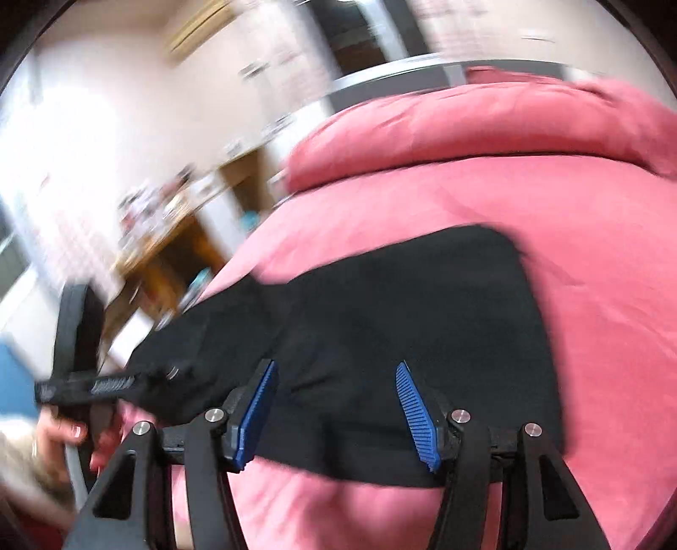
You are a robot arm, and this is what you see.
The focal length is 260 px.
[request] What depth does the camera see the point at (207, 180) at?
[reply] 141.2 cm.
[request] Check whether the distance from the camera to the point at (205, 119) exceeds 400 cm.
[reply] No.
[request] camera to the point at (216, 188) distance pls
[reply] 147.1 cm.
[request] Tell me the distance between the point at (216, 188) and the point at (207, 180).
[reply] 7.8 cm.
